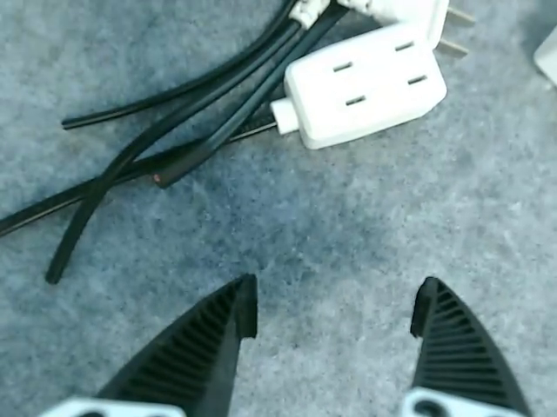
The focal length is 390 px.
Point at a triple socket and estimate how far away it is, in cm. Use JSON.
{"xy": [360, 82], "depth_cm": 13.1}
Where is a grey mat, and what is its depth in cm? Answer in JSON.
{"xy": [348, 218], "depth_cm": 14.6}
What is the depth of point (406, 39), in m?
0.13
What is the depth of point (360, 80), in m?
0.13
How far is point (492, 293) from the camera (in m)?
0.15
